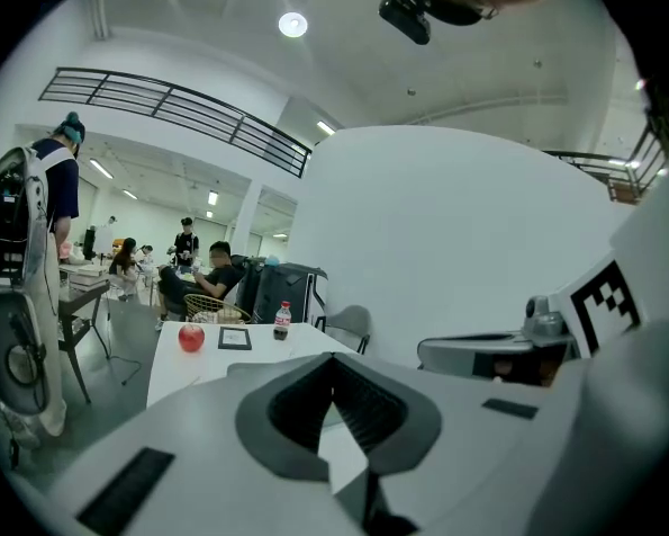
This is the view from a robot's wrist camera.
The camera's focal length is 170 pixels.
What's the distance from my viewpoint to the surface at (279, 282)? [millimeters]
About 1491 millimeters

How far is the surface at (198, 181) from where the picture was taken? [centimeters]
About 282.6 centimeters

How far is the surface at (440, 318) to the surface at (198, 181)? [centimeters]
About 466.3 centimeters

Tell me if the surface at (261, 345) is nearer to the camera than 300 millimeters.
No

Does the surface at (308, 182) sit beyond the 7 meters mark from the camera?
No

